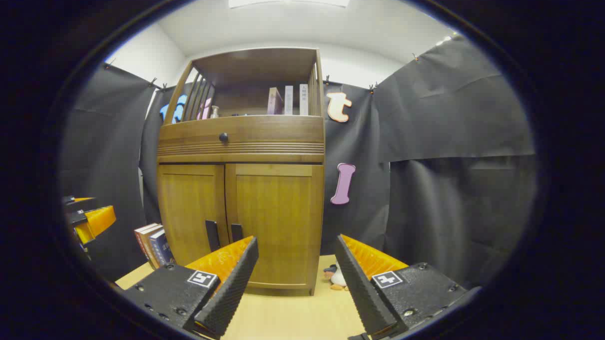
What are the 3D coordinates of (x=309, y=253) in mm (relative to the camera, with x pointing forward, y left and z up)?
(435, -26, -298)

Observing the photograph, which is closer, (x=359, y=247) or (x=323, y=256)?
(x=359, y=247)

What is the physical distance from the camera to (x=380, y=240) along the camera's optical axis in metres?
0.981

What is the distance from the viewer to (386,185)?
1.035 meters

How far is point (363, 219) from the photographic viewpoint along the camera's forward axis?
1025 mm

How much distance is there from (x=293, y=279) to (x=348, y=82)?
1.458 metres

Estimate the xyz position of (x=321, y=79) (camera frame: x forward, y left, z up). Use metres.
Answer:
(0.483, -0.071, 0.372)

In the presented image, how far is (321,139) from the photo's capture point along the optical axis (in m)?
0.440

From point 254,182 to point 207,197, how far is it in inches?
6.44

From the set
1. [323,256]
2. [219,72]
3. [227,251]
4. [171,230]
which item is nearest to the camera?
[227,251]

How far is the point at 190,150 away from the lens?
395 millimetres

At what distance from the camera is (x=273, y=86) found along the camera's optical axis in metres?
0.787

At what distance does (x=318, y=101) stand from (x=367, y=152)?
0.709m

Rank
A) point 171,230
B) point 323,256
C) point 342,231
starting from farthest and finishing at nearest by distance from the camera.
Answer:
1. point 342,231
2. point 323,256
3. point 171,230

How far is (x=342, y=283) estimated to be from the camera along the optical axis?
49.1cm

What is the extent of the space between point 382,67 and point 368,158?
3.674ft

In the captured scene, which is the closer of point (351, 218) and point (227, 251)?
point (227, 251)

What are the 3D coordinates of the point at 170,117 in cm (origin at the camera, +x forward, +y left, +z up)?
(40.3, 48.2, 22.9)

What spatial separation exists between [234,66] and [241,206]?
0.755 m

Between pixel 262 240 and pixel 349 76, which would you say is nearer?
pixel 262 240

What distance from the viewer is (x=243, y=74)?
666 mm

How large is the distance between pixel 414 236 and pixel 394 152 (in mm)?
595

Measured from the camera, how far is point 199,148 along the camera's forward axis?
15.72 inches
